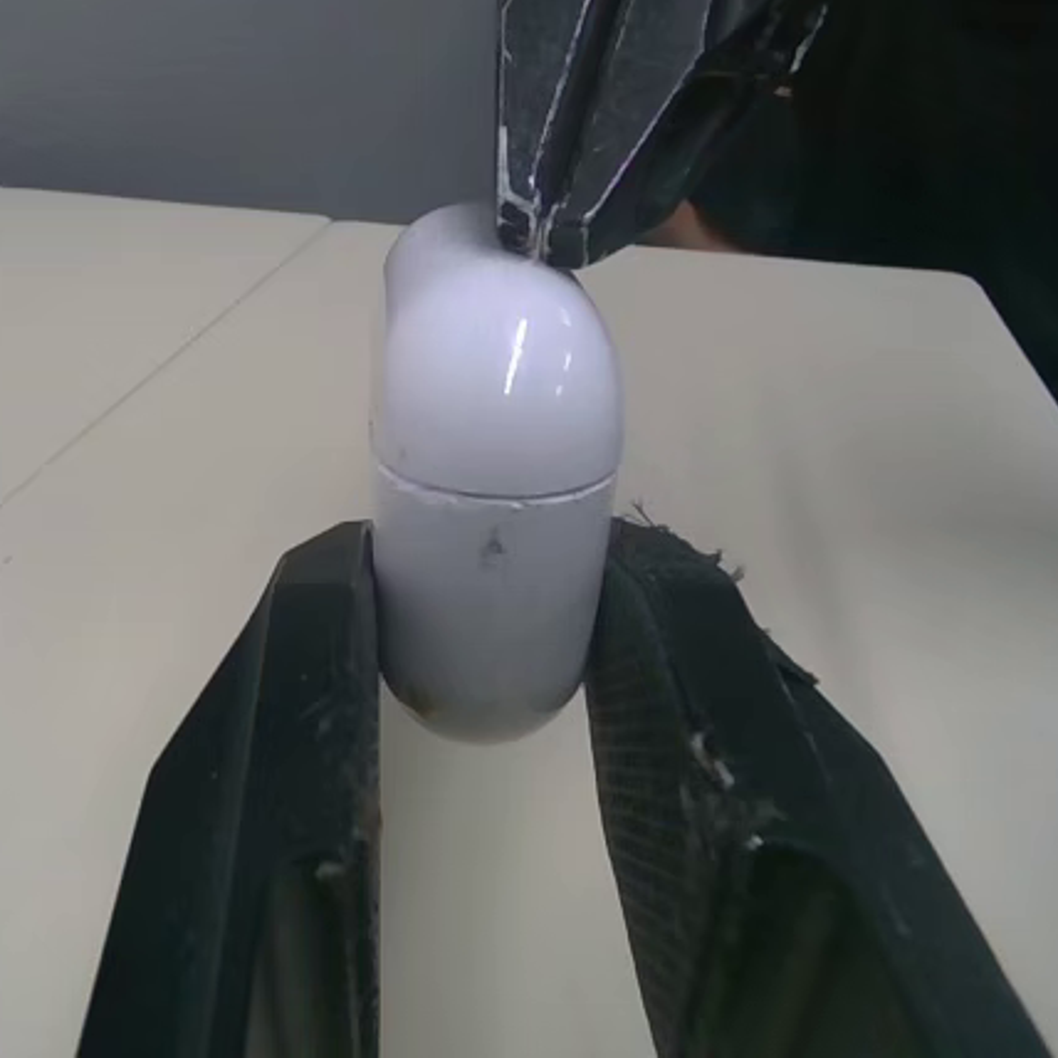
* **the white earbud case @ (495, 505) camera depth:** 3 inches
